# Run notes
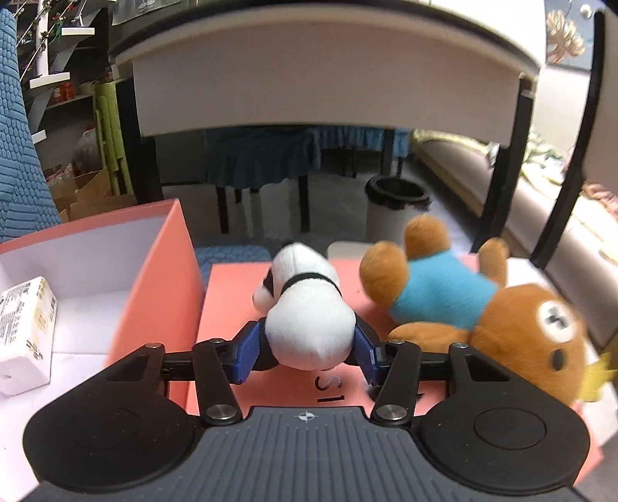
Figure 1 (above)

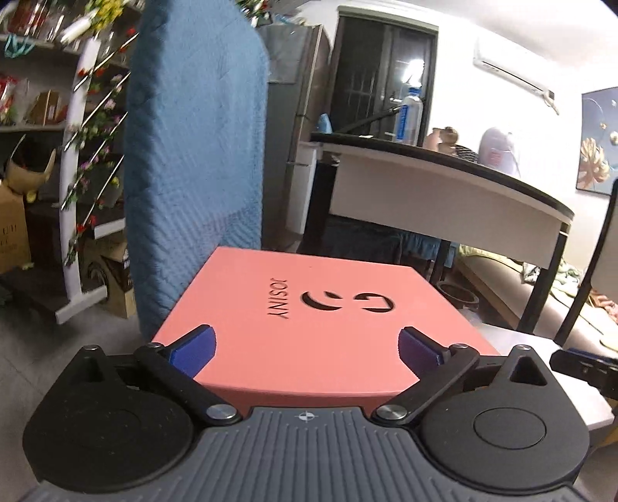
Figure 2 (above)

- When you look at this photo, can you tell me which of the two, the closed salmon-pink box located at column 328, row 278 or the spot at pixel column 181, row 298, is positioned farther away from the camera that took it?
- The closed salmon-pink box located at column 328, row 278.
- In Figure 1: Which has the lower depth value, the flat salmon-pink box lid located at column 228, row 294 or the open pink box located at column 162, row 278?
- The open pink box.
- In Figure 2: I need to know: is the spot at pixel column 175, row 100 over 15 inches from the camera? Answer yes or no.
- No.
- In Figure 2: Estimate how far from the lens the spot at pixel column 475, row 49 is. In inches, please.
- 70.7 inches.
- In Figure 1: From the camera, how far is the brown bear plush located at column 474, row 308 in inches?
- 6.9 inches.
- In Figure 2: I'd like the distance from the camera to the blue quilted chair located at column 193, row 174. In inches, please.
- 12.2 inches.
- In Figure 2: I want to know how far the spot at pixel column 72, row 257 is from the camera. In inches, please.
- 25.3 inches.
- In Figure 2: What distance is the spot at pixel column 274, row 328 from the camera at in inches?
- 10.2 inches.
